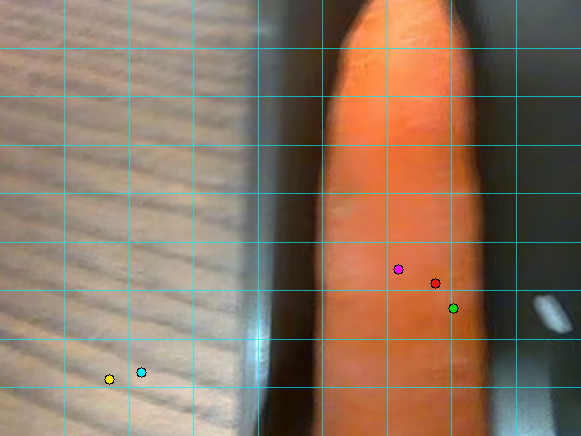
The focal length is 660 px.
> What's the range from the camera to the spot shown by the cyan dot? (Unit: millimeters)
I'd estimate 123 mm.
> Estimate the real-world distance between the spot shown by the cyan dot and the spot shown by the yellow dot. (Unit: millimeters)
Around 7 mm, point to point.
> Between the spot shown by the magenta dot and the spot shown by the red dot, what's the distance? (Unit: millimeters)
About 5 mm apart.
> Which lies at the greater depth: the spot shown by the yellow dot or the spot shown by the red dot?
The spot shown by the yellow dot, it's more distant.
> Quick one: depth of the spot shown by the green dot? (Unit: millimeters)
85 mm from the camera.
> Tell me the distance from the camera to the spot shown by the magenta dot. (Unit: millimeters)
Depth: 85 mm.
